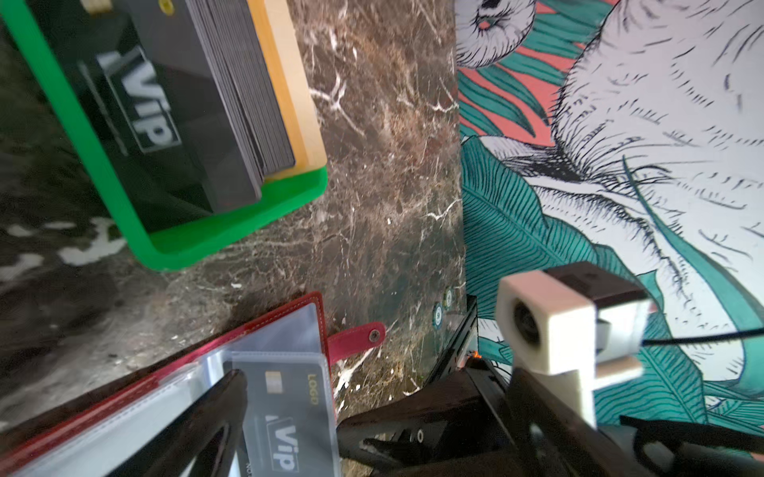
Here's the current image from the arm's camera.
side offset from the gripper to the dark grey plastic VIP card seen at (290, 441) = 1.6 inches left
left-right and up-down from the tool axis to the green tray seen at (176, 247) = 2.7 inches left, 1.6 inches up
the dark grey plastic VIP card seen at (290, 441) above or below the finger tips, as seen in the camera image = below
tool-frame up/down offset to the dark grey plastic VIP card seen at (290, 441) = 2.4 inches down
